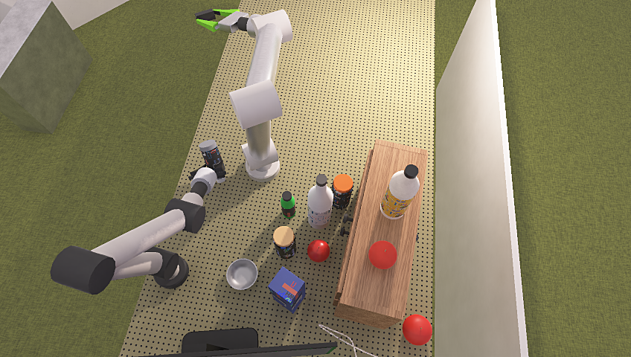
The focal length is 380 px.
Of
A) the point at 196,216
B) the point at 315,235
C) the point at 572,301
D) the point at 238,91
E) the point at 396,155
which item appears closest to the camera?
the point at 238,91

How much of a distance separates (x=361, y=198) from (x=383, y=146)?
17.3 cm

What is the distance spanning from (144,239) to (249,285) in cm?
39.1

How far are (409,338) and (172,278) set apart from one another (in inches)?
28.31

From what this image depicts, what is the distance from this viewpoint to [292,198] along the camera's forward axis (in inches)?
47.03

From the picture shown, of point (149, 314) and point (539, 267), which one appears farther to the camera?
point (539, 267)

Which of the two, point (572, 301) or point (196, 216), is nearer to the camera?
point (196, 216)

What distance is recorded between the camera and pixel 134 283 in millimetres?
1849

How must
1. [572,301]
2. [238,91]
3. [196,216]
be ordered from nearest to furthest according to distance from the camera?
[238,91]
[196,216]
[572,301]

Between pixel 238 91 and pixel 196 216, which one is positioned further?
pixel 196 216

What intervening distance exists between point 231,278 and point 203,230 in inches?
7.62

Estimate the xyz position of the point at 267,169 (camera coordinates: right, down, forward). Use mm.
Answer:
(-167, -30, 1330)

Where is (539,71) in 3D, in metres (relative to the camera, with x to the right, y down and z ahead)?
(1.463, -0.696, 2.487)

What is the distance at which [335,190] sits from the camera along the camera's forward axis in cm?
119.7

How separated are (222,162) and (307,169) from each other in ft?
0.991

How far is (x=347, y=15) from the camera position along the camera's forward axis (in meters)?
1.730

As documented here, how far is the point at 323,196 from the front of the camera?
3.538ft

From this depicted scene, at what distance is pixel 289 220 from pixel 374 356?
0.490 metres

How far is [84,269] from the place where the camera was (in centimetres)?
73.8

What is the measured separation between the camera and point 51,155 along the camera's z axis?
215.9 centimetres

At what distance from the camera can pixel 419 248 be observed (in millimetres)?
1248

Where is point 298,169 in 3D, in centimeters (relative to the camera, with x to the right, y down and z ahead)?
(-6.0, -3.1, 137.2)

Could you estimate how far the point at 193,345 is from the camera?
0.854m
